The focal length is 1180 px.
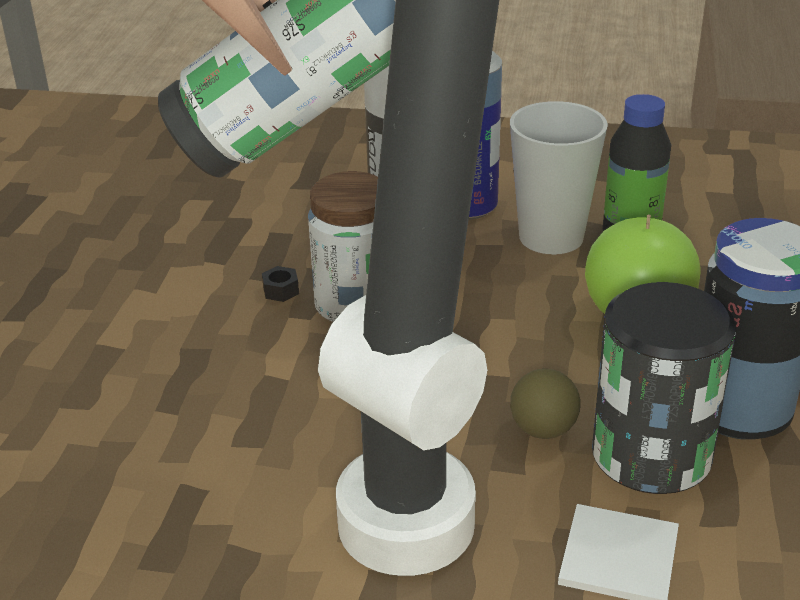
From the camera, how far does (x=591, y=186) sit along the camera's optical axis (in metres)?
0.907

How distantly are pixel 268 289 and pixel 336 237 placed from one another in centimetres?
9.8

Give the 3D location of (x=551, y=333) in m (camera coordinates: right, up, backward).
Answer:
(0.109, -0.024, -0.850)

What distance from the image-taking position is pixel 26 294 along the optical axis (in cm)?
90.4

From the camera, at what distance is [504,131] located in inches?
43.61

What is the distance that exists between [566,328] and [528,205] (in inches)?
4.46

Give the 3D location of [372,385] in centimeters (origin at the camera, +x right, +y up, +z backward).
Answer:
(-1.4, -4.3, -60.3)

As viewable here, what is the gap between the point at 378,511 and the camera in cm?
66.0

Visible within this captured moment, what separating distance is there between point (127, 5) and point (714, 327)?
3436 millimetres

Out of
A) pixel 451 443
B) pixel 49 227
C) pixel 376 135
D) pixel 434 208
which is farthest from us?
pixel 49 227

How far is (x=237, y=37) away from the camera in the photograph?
0.633 meters

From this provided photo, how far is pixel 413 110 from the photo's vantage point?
1.771 feet

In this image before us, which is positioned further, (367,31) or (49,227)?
(49,227)

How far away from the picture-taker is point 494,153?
3.123ft

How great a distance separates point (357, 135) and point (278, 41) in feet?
1.606

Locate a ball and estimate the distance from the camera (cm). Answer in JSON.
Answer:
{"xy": [545, 403], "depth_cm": 73.0}

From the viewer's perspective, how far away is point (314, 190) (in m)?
0.823

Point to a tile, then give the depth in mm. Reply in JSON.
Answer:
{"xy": [619, 554], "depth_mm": 669}
